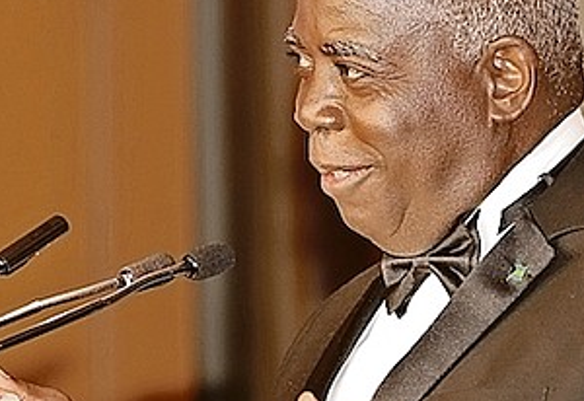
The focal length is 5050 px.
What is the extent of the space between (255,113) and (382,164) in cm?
438

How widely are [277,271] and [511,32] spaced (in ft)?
13.7

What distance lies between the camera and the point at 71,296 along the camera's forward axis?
4.35 m

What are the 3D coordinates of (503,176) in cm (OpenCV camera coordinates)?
(21, -2, 507)

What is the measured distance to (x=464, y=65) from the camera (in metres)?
5.02

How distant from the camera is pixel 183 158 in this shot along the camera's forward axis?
384 inches

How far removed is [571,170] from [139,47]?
4.88 m

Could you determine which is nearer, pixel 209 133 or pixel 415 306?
pixel 415 306

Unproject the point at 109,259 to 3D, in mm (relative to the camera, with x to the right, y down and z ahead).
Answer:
(-355, 116, 9852)

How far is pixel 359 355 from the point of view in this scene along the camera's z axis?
17.2ft

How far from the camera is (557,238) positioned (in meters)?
4.88

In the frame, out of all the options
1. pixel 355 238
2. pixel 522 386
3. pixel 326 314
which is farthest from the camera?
pixel 355 238

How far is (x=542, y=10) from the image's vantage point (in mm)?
5109

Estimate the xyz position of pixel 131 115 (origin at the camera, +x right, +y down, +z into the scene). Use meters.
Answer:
(-0.31, -0.17, 9.86)

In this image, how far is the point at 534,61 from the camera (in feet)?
16.6

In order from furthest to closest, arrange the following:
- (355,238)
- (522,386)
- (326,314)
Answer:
(355,238), (326,314), (522,386)

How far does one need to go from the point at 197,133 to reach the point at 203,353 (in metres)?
0.42

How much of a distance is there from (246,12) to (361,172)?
4.45m

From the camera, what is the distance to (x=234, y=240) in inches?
368

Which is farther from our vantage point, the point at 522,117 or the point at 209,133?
the point at 209,133

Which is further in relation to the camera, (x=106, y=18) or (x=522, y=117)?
(x=106, y=18)

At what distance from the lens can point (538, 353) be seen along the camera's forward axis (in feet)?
15.3

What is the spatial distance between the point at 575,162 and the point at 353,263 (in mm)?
4060
